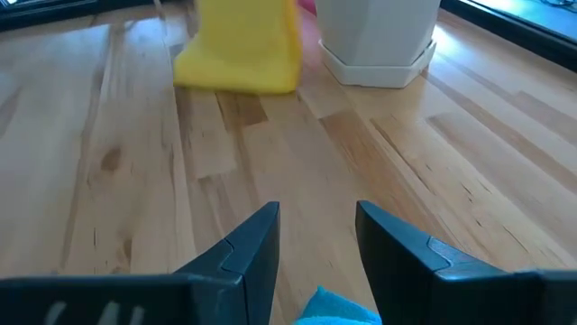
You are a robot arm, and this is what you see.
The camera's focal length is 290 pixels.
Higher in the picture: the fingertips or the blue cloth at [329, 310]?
In the picture, the fingertips appear higher than the blue cloth at [329, 310].
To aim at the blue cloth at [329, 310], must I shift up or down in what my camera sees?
Down in the wrist-cam view.
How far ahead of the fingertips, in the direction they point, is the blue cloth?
About 22 mm, forward only.
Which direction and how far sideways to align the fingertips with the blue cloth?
Should be 8 mm right.
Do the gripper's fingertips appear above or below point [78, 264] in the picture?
In the picture, the gripper's fingertips are above point [78, 264].
